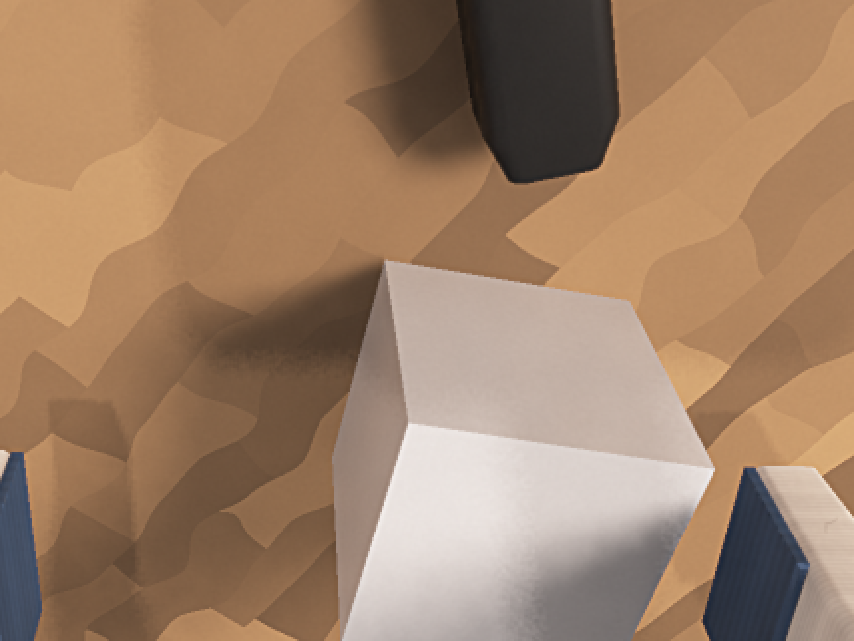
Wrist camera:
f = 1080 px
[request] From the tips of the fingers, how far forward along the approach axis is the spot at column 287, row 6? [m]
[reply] 0.028 m
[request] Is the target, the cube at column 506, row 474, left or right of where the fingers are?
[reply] right
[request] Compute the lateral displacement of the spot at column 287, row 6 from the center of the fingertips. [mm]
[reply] left by 10 mm
